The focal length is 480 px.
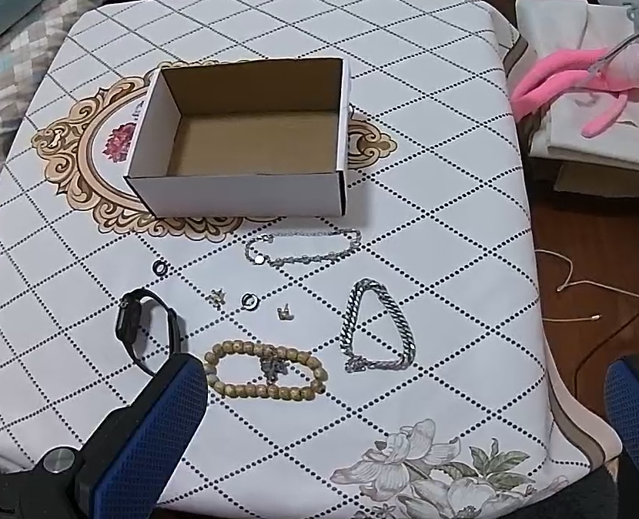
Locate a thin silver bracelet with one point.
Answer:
(302, 246)

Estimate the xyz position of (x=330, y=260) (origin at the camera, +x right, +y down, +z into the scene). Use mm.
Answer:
(9, 1, 392)

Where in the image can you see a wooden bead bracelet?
(265, 372)

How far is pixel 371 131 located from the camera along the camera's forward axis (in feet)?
1.434

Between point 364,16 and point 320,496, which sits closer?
point 320,496

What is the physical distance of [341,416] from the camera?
344 mm

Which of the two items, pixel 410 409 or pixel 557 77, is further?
pixel 557 77

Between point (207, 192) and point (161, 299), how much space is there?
99 mm

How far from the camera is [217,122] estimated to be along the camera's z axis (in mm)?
452

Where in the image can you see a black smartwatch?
(149,323)

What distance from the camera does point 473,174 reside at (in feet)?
1.344

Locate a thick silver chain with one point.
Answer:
(377, 327)

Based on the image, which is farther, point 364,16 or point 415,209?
point 364,16

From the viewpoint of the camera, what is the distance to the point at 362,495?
318mm

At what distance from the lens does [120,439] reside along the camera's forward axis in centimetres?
8.1

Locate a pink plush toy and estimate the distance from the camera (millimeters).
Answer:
[633,76], 683 millimeters

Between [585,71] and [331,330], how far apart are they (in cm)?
70.4

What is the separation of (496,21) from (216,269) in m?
0.446

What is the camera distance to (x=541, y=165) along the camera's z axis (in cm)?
79.5

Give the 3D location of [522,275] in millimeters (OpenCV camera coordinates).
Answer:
(167, 15, 369)

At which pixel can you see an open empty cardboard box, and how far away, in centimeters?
(247, 138), 44.3 centimeters

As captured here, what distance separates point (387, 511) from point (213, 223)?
0.904 feet

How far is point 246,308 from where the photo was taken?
0.381m
